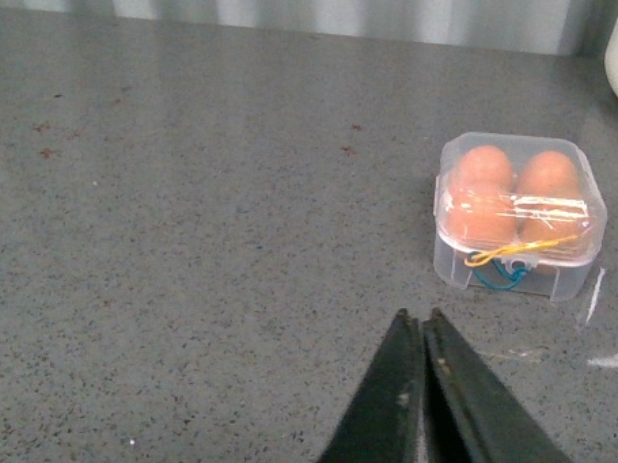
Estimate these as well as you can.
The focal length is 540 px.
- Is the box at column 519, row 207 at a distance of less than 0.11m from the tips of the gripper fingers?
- No.
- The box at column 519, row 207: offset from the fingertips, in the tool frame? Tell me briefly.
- Go 8.3cm right, 8.6cm down and 20.1cm forward.
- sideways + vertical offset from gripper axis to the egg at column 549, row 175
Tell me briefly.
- Move 10.9cm right and 8.0cm down.
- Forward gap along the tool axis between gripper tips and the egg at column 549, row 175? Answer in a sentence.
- In the gripper's forward direction, the gap from the tips to the egg at column 549, row 175 measures 23.0cm.
